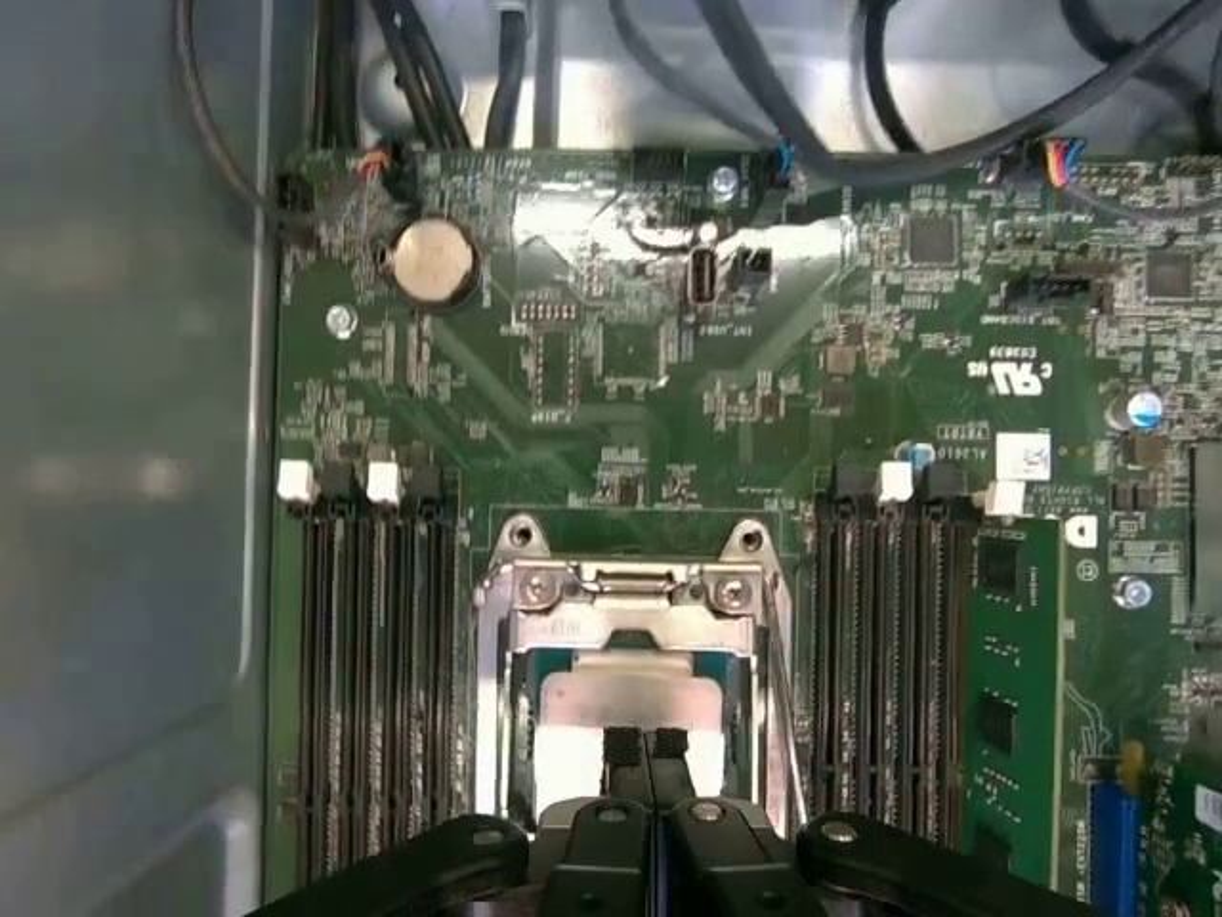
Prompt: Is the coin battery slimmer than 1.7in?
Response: yes

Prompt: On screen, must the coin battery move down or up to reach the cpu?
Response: down

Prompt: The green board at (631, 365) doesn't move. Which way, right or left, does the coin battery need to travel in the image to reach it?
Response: right

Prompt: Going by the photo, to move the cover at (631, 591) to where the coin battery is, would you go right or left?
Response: left

